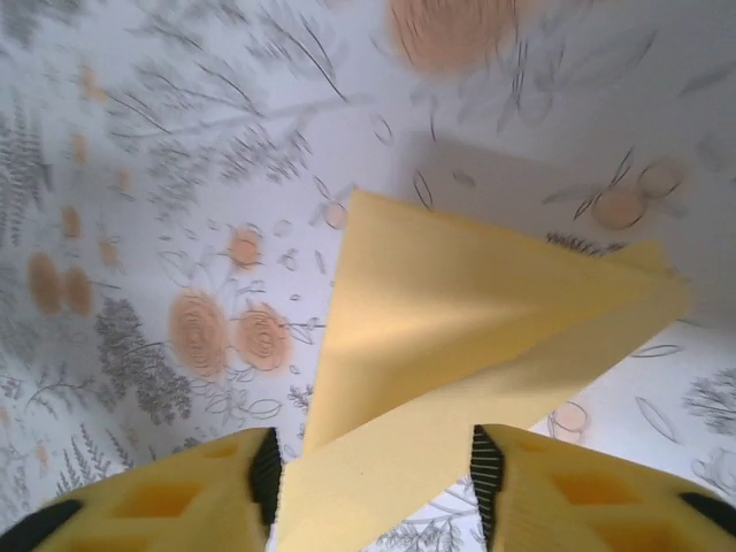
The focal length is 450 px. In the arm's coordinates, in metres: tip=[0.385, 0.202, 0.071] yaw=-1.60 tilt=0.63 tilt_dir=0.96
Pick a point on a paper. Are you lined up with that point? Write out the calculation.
Paper: pixel (466, 322)
Spot straight below the gripper: (454, 382)
Error right in the picture ≈ 0.002 m
Error up in the picture ≈ 0.017 m
Picture right, in the arm's axes = (cos(yaw), sin(yaw)) = (cos(-1.60), sin(-1.60)) = (-0.029, -1.000)
Picture up, in the arm's axes = (-sin(yaw), cos(yaw)) = (1.000, -0.029)
Move = error right · picture right + error up · picture up = 0.002 · (-0.029, -1.000) + 0.017 · (1.000, -0.029) = (0.017, -0.002) m
New position = tip + move = (0.385, 0.202) + (0.017, -0.002) = (0.402, 0.200) m
Distance to move = √(0.017² + (-0.002)²) = 0.017 m
Lined up (within 0.02 m)? 0.017 < 0.02, so yes
